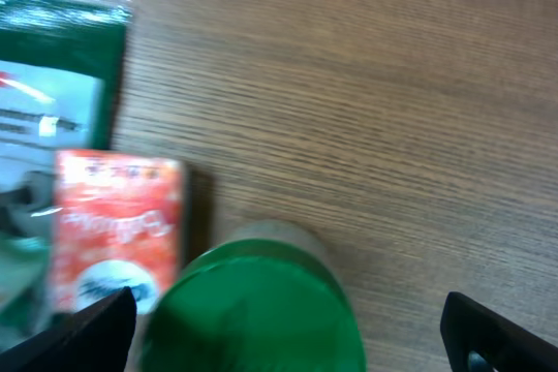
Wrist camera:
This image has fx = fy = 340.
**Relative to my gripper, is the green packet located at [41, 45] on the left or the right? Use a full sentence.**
From the hand's current position, the green packet located at [41, 45] is to the left.

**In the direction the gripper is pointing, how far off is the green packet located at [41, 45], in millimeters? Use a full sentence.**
For the fingertips to be even with the green packet located at [41, 45], the arm must advance 111 mm.

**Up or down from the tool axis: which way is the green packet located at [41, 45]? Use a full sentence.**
In the gripper's own frame, the vertical direction toward the green packet located at [41, 45] is up.

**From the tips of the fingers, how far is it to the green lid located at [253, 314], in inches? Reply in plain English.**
Straight-line range from the fingertips to the green lid located at [253, 314]: 0.4 in.

